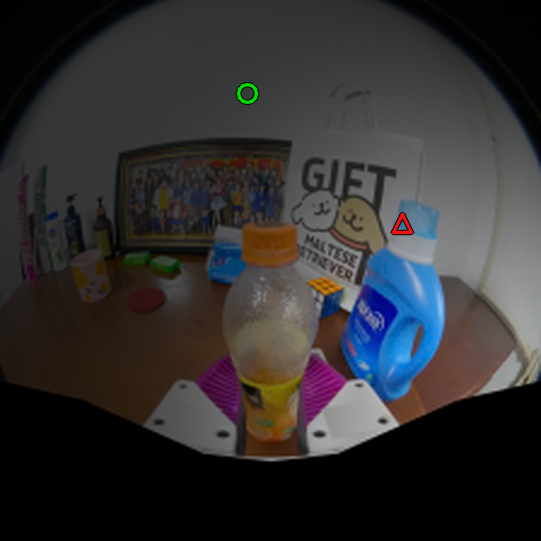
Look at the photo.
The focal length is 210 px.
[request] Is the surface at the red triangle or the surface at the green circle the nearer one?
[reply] the surface at the red triangle
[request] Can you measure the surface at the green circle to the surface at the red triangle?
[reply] about 0.643m
